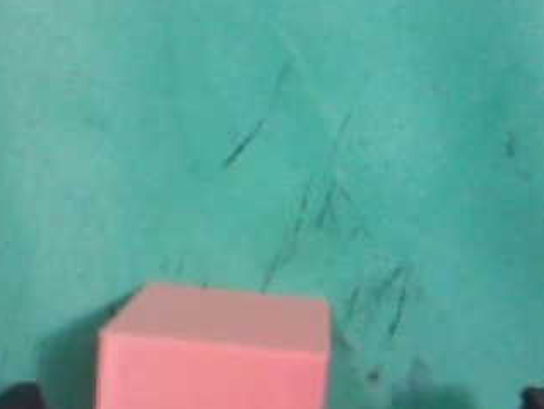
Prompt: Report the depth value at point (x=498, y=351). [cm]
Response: Approx. 14.3 cm

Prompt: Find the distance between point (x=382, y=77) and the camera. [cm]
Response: Approx. 14.0 cm

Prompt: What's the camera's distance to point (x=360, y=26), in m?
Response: Approx. 0.139 m

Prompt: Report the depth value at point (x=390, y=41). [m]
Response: Approx. 0.139 m

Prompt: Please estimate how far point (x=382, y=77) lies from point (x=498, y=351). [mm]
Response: Approx. 51 mm

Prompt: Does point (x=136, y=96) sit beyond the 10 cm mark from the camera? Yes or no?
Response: Yes

